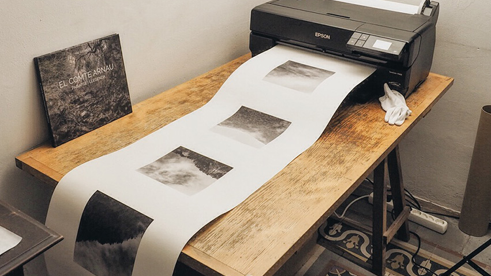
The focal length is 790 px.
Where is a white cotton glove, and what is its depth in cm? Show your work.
Location: (394, 106)
Endpoints: (384, 83), (401, 123)
Apparent span = sqrt((401 - 384)^2 + (123 - 83)^2) = 43 px
Physical span: about 14.1 cm
Distance = focal length * physical span / apparent span = 790 * 14.1 / 43 = 259.0 cm
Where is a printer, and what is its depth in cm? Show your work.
Location: (353, 33)
Endpoints: (251, 12), (433, 48)
Apparent span = sqrt((433 - 251)^2 + (48 - 12)^2) = 186 px
Physical span: about 63.5 cm
Distance = focal length * physical span / apparent span = 790 * 63.5 / 186 = 269.7 cm
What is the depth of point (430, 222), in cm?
314.0
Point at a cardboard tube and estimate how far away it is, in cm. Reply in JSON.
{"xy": [484, 170], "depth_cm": 300.1}
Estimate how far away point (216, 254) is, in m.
1.957
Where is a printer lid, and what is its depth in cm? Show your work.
Location: (354, 11)
Endpoints: (272, 1), (424, 24)
Apparent span = sqrt((424 - 272)^2 + (24 - 1)^2) = 154 px
Physical span: about 54.8 cm
Distance = focal length * physical span / apparent span = 790 * 54.8 / 154 = 281.1 cm
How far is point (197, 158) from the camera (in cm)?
224.9
